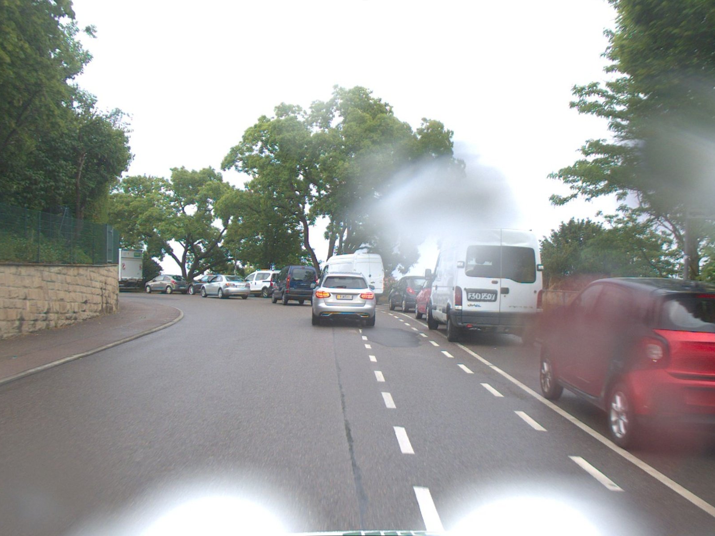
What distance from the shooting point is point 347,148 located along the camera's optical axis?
144 feet

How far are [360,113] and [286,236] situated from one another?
432 inches

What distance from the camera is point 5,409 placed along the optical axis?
331 inches

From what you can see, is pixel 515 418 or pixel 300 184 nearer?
pixel 515 418

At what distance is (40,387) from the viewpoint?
33.1ft

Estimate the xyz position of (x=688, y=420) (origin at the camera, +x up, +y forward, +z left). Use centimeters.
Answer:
(-129, 639, -294)

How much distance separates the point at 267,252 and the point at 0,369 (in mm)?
45461

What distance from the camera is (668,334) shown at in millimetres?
6560

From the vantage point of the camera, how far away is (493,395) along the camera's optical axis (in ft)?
29.7

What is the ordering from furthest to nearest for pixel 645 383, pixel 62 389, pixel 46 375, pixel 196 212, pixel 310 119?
pixel 196 212, pixel 310 119, pixel 46 375, pixel 62 389, pixel 645 383

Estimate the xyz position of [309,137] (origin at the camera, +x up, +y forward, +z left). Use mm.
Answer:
(7821, 45270, 3020)

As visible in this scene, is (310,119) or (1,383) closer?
(1,383)

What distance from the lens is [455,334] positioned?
16.1m

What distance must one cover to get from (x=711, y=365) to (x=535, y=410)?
7.58 ft

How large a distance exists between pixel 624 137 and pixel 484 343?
23.4ft

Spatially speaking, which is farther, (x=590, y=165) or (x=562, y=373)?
(x=590, y=165)

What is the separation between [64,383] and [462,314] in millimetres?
8373

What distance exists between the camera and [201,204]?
192 ft

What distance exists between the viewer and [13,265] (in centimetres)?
1660

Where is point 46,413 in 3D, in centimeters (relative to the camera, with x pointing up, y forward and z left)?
(-157, 823, 353)

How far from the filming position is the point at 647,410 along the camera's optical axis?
6.41 meters

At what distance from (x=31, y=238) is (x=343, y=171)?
2364cm

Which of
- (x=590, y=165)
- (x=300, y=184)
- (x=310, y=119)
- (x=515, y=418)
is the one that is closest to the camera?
(x=515, y=418)
